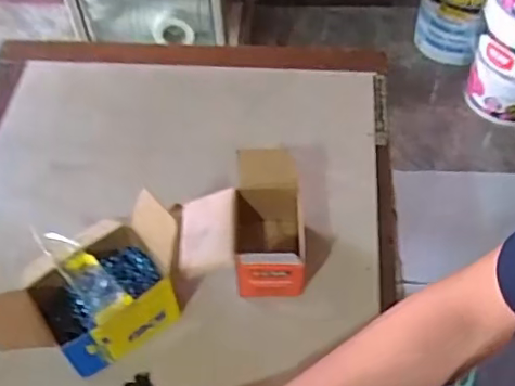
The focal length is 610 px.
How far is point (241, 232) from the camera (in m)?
0.731
